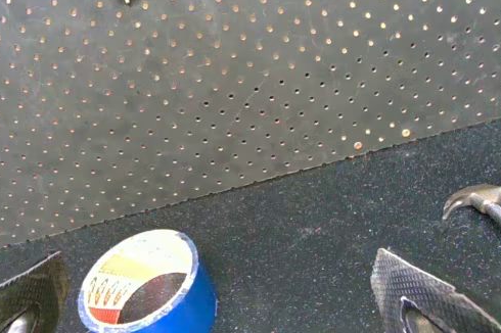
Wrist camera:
- Gripper needs to go left or right to reach the blue tape roll at (x=140, y=282)? Use a full sentence.
- Relative to my fingers, the blue tape roll at (x=140, y=282) is on my left.
- wrist camera vertical offset from the gripper's centerline to the blue tape roll at (x=140, y=282)
Answer in meters. Use a full sentence.
- The up/down move of the end effector in its own frame that lines it up with the blue tape roll at (x=140, y=282) is 0.166 m down.
- Along the gripper's pointing direction, how far is the fingertip plane from the blue tape roll at (x=140, y=282) (meters)? Use a full sentence.
- The axial distance from the jaws to the blue tape roll at (x=140, y=282) is 0.129 m.
